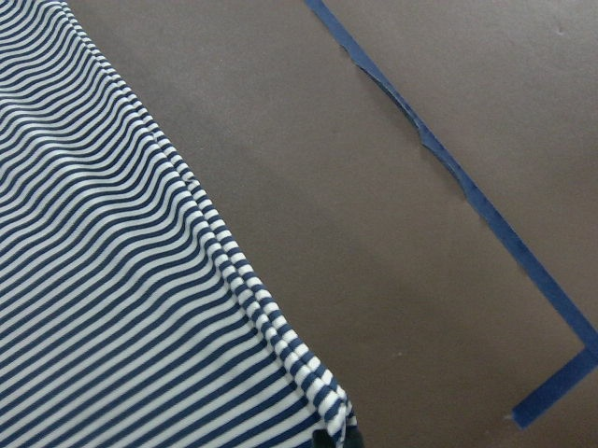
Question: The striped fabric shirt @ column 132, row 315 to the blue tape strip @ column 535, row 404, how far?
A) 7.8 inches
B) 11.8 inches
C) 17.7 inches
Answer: A

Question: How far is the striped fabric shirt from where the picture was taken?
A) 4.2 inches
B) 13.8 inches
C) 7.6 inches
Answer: C

